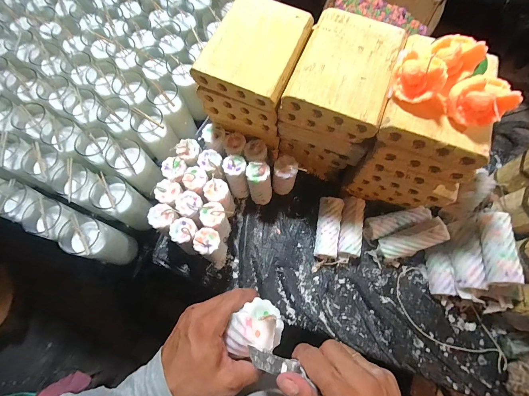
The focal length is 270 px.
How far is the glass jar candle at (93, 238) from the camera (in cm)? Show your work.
Edges: (67, 230), (135, 257)
Real size ≈ 15.2 cm
Size in the image = √((135 - 67)² + (257 - 230)²) = 73 px
Depth = focal length · real size / size in the image = 270 · 15.2 / 73 = 56.2 cm
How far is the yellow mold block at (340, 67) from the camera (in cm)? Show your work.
Edges: (356, 14), (322, 133)
Real size ≈ 22.5 cm
Size in the image = √((356 - 322)² + (133 - 14)²) = 124 px
Depth = focal length · real size / size in the image = 270 · 22.5 / 124 = 49.0 cm
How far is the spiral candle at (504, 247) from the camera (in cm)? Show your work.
Edges: (493, 210), (506, 283)
Real size ≈ 14.1 cm
Size in the image = √((506 - 493)² + (283 - 210)²) = 74 px
Depth = focal length · real size / size in the image = 270 · 14.1 / 74 = 51.4 cm
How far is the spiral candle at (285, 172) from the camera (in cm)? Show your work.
Edges: (289, 155), (278, 194)
Real size ≈ 9.6 cm
Size in the image = √((289 - 278)² + (194 - 155)²) = 41 px
Depth = focal length · real size / size in the image = 270 · 9.6 / 41 = 63.2 cm
